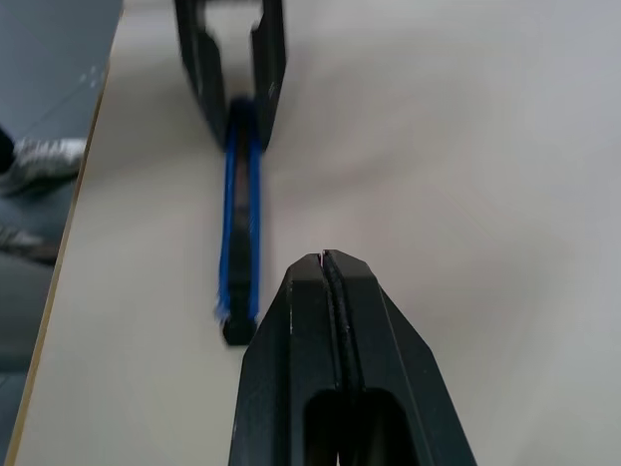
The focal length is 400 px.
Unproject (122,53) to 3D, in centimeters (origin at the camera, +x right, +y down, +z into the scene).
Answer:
(-10.1, -9.6, 20.5)

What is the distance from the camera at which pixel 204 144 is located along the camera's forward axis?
0.592 feet

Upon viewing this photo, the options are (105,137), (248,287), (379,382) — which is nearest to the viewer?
(379,382)

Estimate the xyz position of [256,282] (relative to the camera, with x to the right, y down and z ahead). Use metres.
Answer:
(-0.020, 0.018, 0.143)

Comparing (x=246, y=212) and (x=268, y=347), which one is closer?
(x=268, y=347)

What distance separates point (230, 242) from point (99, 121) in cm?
10.1

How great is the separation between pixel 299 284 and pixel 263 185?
0.340ft

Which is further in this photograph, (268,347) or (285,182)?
(285,182)

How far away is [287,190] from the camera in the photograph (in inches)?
6.74

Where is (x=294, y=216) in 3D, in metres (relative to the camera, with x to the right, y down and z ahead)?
(-0.007, -0.007, 0.166)

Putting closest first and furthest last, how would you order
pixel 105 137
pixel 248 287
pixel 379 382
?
pixel 379 382 → pixel 248 287 → pixel 105 137

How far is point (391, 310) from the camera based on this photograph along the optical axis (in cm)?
7.2

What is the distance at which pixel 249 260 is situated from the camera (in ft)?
0.475

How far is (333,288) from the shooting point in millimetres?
75

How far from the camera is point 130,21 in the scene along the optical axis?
8.49 inches

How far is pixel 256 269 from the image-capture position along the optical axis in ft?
0.476

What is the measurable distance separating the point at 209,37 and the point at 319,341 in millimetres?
139

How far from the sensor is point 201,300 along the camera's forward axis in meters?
0.148

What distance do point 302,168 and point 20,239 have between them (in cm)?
97.6

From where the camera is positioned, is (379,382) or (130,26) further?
(130,26)

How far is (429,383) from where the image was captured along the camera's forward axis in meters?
0.061

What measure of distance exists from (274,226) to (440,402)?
113 millimetres
